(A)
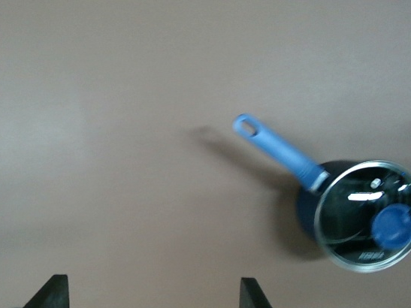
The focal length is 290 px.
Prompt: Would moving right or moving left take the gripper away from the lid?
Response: Left.

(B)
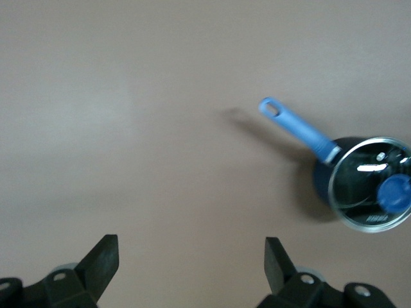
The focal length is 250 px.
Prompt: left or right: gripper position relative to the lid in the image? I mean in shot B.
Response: Left.

